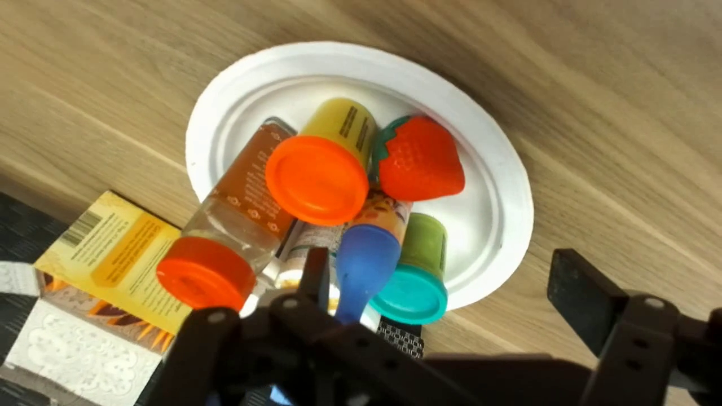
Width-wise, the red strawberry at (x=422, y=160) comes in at 4.2 centimetres.
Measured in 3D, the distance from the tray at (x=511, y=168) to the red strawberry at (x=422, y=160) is 4.6 centimetres.
